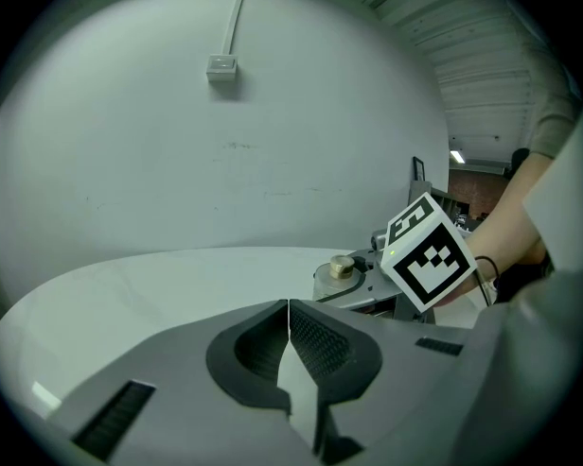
how far away is the pale wall at (223, 163) from the camera in this shot
Use mm. Reply in plain English. Write "not visible" for anything that's not in the picture.

That's 374 mm.

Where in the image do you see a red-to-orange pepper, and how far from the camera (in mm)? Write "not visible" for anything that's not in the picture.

not visible

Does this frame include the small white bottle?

No

